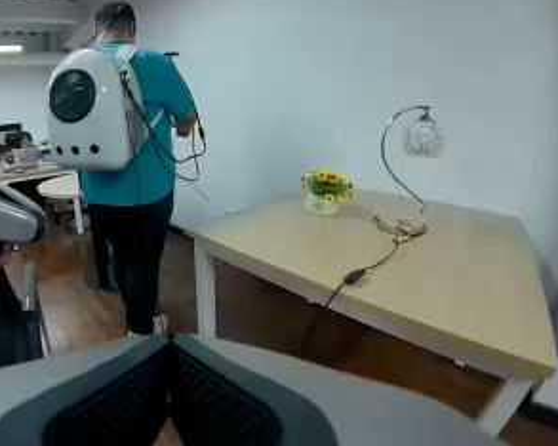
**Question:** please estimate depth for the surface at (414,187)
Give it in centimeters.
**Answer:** 135.9 cm.

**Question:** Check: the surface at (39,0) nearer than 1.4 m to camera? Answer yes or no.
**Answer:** No.

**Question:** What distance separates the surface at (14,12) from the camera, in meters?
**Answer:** 1.767 m.

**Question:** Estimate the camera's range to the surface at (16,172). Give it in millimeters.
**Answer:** 1818 mm.

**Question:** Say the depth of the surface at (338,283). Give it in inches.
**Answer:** 25.6 in.

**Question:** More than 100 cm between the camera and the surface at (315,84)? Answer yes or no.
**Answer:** Yes.

